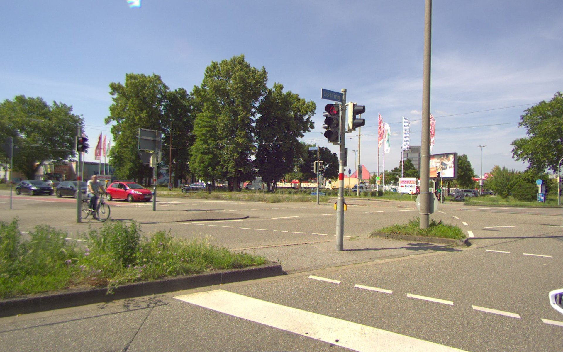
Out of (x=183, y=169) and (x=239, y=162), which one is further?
(x=183, y=169)

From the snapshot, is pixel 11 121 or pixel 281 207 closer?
pixel 281 207

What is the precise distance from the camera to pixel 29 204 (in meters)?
17.1

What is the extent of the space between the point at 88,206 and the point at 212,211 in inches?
203

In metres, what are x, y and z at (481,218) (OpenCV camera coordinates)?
(8.47, 1.68, 12.35)

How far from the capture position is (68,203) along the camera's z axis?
59.1 feet

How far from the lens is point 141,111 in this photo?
176ft

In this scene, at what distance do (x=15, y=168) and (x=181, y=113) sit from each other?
2021 inches

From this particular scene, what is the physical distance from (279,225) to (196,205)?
9364mm

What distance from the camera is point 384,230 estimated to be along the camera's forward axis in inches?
311

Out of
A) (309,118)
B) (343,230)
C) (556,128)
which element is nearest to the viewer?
(343,230)

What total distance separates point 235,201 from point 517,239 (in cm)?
1640

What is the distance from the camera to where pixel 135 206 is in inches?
655

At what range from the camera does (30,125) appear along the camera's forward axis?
6615 centimetres

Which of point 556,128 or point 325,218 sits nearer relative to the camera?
point 325,218

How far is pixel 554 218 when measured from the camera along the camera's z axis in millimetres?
12961

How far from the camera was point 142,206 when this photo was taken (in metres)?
16.7

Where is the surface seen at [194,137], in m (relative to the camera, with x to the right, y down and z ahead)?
(-15.83, -7.00, 51.32)

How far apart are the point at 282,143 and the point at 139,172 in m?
31.7

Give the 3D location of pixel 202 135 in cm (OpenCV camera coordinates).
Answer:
(-1377, -689, 4882)

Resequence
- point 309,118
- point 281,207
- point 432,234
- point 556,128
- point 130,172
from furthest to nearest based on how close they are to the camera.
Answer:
point 130,172, point 309,118, point 556,128, point 281,207, point 432,234

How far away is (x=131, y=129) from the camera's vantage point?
56.5m

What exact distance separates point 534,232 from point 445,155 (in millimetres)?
26329
